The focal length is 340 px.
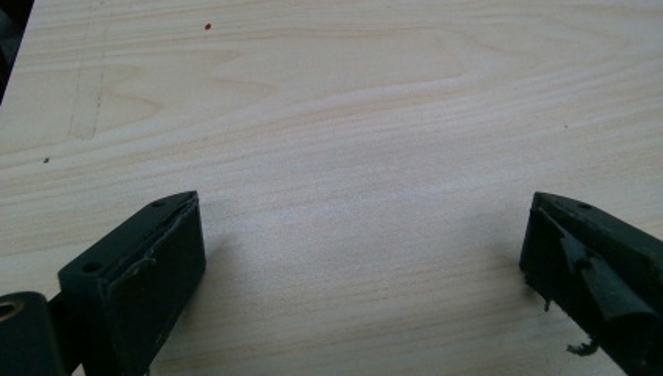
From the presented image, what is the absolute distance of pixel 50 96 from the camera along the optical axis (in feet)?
0.549

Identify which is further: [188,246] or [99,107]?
[99,107]

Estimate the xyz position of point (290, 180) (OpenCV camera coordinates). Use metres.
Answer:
(-0.018, -0.003, 0.145)

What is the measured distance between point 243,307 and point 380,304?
0.163 ft

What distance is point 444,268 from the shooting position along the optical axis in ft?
0.420

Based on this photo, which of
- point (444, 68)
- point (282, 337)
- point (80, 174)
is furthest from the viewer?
point (444, 68)

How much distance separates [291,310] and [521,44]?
0.583 feet

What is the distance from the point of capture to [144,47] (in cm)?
18.2

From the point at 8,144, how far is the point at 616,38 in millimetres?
309

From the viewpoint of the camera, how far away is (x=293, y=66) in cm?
17.5

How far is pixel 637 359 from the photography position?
63 millimetres

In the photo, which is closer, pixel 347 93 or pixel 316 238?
pixel 316 238

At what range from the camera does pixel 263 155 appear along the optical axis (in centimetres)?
15.1

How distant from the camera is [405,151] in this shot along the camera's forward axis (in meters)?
0.151

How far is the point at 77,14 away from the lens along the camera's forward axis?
0.195 metres

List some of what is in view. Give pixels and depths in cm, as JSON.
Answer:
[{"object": "table", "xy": [352, 102], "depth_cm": 16.4}]

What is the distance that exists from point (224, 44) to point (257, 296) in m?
0.135

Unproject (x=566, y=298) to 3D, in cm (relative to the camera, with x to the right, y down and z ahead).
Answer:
(5.6, 2.6, 8.1)
